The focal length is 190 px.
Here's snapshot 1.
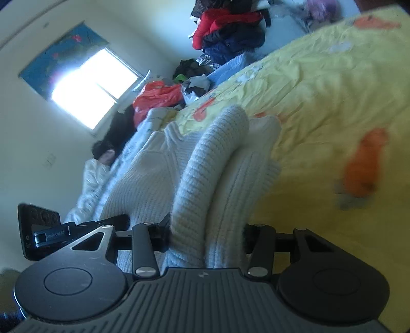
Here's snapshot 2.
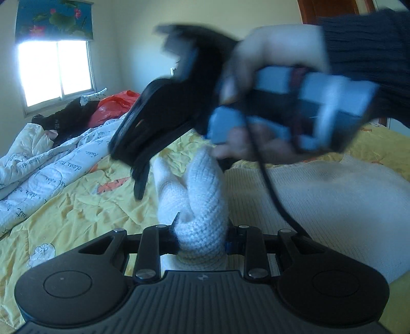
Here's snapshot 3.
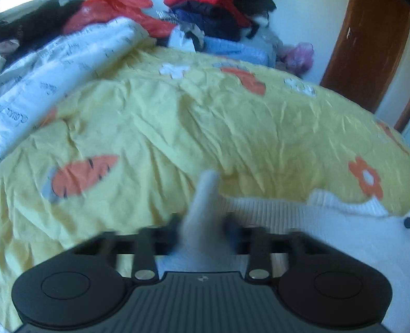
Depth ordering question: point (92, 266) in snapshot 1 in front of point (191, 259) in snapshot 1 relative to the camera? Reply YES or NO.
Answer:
YES
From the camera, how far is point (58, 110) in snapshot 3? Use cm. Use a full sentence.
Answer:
In camera coordinates, point (58, 110) in snapshot 3 has a depth of 21.6 cm.
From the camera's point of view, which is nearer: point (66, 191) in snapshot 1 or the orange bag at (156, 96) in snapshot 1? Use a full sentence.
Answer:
Comparing how far point (66, 191) in snapshot 1 and the orange bag at (156, 96) in snapshot 1 are from the camera, the nearer is the orange bag at (156, 96) in snapshot 1.
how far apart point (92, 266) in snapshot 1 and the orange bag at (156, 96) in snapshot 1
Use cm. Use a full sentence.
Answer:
The real-world distance between point (92, 266) in snapshot 1 and the orange bag at (156, 96) in snapshot 1 is approximately 108.4 cm.
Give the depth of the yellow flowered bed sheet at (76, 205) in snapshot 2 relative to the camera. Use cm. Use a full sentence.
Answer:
Measured from the camera, the yellow flowered bed sheet at (76, 205) in snapshot 2 is 31.8 cm away.
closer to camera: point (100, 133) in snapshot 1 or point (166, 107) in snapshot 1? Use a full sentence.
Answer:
Looking at point (100, 133) in snapshot 1 and point (166, 107) in snapshot 1, the camera sits closer to point (166, 107) in snapshot 1.
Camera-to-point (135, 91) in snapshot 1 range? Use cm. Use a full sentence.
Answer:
The range from the camera to point (135, 91) in snapshot 1 is 209.6 cm.
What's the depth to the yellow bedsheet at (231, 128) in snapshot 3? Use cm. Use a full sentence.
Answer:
The yellow bedsheet at (231, 128) in snapshot 3 appears at a camera distance of 25.9 cm.
